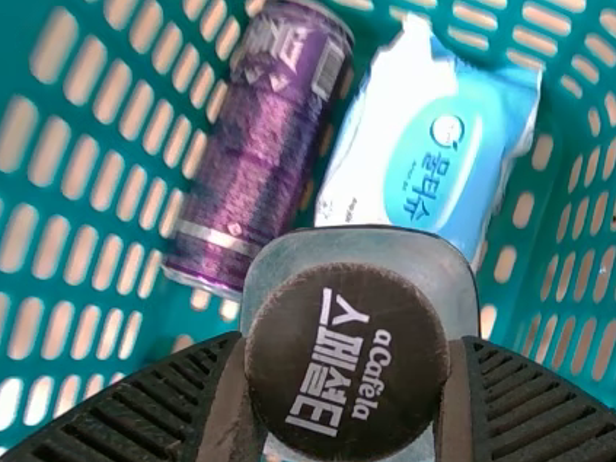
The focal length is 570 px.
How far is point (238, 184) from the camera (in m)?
0.28
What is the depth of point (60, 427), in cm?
8.9
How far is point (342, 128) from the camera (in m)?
0.30
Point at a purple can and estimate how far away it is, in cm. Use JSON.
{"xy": [290, 61], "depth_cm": 27.8}
